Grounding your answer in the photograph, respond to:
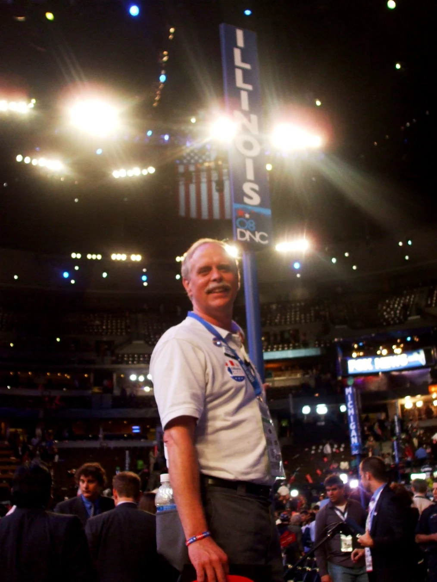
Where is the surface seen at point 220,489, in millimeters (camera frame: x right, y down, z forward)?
(6, 641, 1676)

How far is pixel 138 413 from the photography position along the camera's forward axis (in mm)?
31484

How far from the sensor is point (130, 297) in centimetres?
3775

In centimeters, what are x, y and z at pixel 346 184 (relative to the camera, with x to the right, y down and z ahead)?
(680, -570, 2761)

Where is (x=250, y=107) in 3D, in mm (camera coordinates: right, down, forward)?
(283, -1619, 4582)

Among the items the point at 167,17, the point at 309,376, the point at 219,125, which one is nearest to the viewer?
the point at 219,125

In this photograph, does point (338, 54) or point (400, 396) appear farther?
point (400, 396)

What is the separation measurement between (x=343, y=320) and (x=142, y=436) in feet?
51.0

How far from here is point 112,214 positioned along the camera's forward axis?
32094mm

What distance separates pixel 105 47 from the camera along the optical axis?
47.3ft

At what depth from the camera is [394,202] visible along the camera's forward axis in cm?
3072

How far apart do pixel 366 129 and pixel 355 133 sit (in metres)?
0.44

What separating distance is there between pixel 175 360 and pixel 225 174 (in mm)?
19849

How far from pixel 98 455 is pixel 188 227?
1458 cm

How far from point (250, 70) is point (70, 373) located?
33.0 m

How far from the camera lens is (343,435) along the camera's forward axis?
27.3 m

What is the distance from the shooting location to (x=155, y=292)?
37.8 metres

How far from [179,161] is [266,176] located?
58.4 feet

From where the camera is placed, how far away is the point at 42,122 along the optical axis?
65.7 feet

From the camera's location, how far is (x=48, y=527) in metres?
2.88

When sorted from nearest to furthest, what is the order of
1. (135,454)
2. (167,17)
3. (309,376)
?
(167,17) < (135,454) < (309,376)

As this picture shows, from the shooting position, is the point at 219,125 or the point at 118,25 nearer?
the point at 219,125

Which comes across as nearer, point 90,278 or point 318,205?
point 318,205
